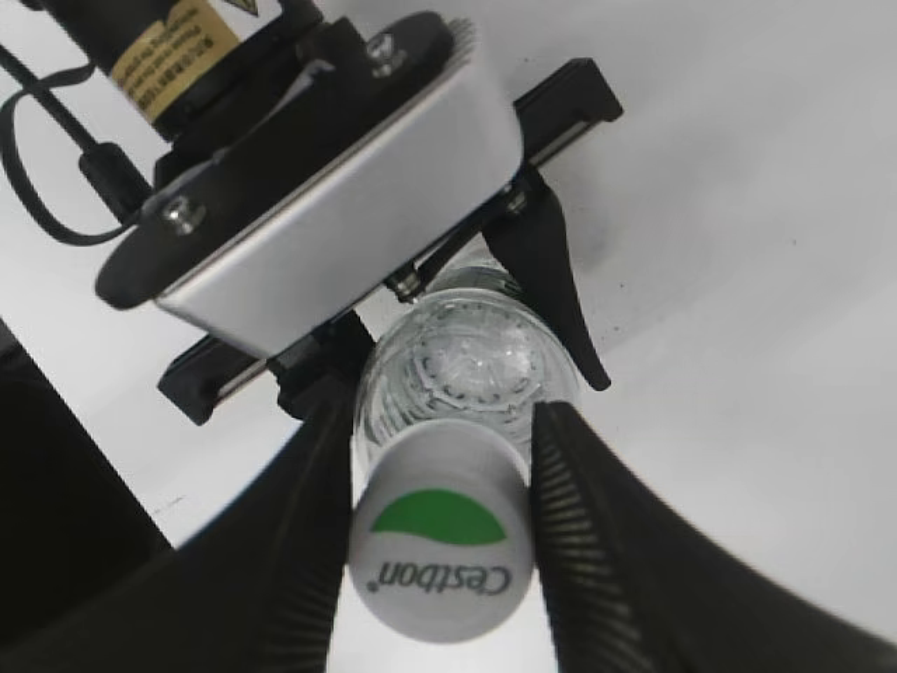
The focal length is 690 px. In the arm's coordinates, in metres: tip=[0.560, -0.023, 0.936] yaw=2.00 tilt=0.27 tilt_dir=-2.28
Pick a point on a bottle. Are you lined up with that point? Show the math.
Bottle: pixel (456, 377)
Going straight down, the gripper lands at: (445, 455)
Gap right in the picture ≈ -0.002 m
Gap up in the picture ≈ 0.000 m
Picture right, in the arm's axes = (cos(yaw), sin(yaw)) = (cos(2.00), sin(2.00)) = (-0.416, 0.909)
Picture up, in the arm's axes = (-sin(yaw), cos(yaw)) = (-0.909, -0.416)
Move = gap right · picture right + gap up · picture up = -0.002 · (-0.416, 0.909) + 0.000 · (-0.909, -0.416) = (0.001, -0.002) m
Target = tip + move = (0.560, -0.023) + (0.001, -0.002) = (0.561, -0.025) m
Length of the move = √(0.001² + (-0.002)²) = 0.002 m
Lined up (within 0.02 m)? 0.002 < 0.02, so yes
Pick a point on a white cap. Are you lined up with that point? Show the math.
White cap: pixel (440, 546)
Going straight down, the gripper lands at: (445, 455)
Gap right in the picture ≈ 0.000 m
Gap up in the picture ≈ -0.009 m
Picture right, in the arm's axes = (cos(yaw), sin(yaw)) = (cos(2.00), sin(2.00)) = (-0.416, 0.909)
Picture up, in the arm's axes = (-sin(yaw), cos(yaw)) = (-0.909, -0.416)
Move = gap right · picture right + gap up · picture up = 0.000 · (-0.416, 0.909) + (-0.009) · (-0.909, -0.416) = (0.008, 0.004) m
Target = tip + move = (0.560, -0.023) + (0.008, 0.004) = (0.568, -0.019) m
Length of the move = √(0.008² + 0.004²) = 0.009 m
Lined up (within 0.02 m)? 0.009 < 0.02, so yes
